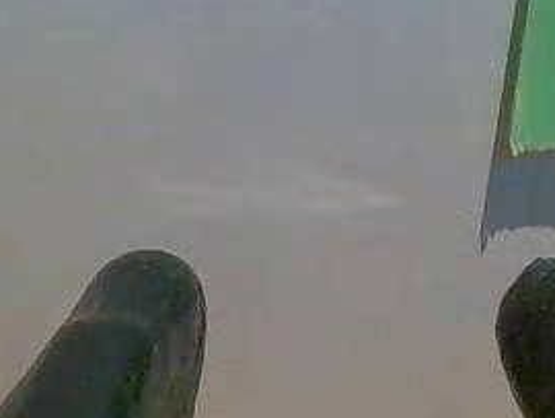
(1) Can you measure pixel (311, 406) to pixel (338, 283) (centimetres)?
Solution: 8.0 cm
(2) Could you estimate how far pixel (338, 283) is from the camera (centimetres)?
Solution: 36.9 cm
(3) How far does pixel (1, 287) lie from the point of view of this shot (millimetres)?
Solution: 351 mm
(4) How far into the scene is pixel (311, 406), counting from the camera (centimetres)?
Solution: 41.5 cm
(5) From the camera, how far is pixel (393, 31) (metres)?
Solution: 0.296 m
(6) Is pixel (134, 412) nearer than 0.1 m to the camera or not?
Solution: yes
